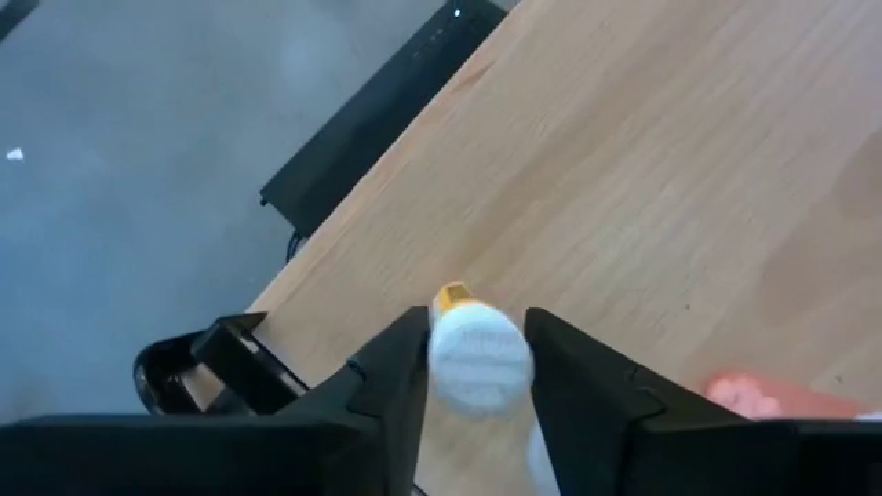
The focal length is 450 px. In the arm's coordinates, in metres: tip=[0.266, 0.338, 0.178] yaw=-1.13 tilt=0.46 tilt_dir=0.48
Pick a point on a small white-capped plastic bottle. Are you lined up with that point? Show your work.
Small white-capped plastic bottle: pixel (478, 361)
Where the gripper would land: (485, 329)
Offset right in the image ≈ -0.003 m
Offset up in the image ≈ -0.005 m
Image right, in the arm's axes = (cos(yaw), sin(yaw)) = (cos(-1.13), sin(-1.13)) = (0.427, -0.904)
Image up, in the arm's axes = (-sin(yaw), cos(yaw)) = (0.904, 0.427)
Move = offset right × image right + offset up × image up = -0.003 × (0.427, -0.904) + (-0.005) × (0.904, 0.427) = (-0.006, 0.001) m
Target = tip + move = (0.266, 0.338) + (-0.006, 0.001) = (0.260, 0.339) m
Distance to move = √((-0.006)² + 0.001²) = 0.006 m
Lined up (within 0.02 m)? 0.006 < 0.02, so yes
